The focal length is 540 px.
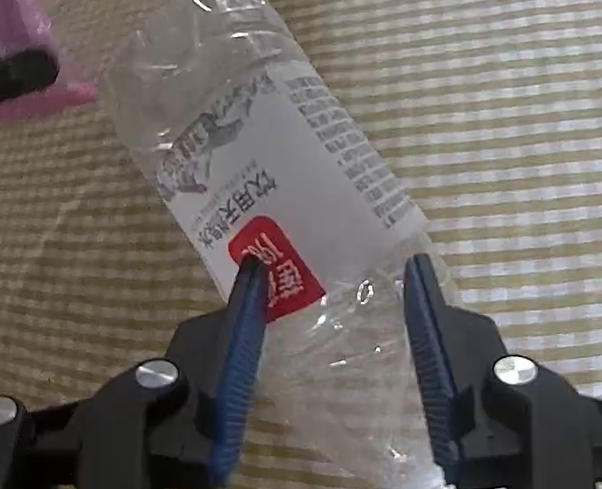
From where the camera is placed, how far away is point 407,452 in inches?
5.80

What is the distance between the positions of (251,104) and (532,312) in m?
0.132

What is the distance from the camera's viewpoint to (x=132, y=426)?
0.240 feet

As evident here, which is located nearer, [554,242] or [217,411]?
[217,411]

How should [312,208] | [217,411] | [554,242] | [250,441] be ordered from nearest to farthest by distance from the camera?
[217,411]
[312,208]
[554,242]
[250,441]

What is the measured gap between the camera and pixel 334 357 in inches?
5.92

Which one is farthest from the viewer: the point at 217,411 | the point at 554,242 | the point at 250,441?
the point at 250,441

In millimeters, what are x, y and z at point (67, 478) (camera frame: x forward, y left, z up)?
(75, 37, -39)

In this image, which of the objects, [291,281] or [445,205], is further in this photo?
[445,205]

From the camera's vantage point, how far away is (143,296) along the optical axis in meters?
0.262

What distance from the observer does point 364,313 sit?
0.480 ft

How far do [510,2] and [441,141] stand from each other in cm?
8.6

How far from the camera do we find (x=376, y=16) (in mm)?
265

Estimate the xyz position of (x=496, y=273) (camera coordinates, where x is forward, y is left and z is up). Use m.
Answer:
(0.204, -0.076, -0.013)

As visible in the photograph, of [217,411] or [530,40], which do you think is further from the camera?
[530,40]

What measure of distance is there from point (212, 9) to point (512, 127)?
14.1 centimetres

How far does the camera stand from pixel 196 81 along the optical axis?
14.2cm

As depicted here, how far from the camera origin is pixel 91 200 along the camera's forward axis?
0.969 ft

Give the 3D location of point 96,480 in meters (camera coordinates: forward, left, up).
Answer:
(0.063, 0.027, -0.032)

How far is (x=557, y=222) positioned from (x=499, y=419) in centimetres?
14.7

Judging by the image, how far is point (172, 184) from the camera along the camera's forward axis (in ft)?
0.485

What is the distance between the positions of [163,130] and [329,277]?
61mm

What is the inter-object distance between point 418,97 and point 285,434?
16.2 cm
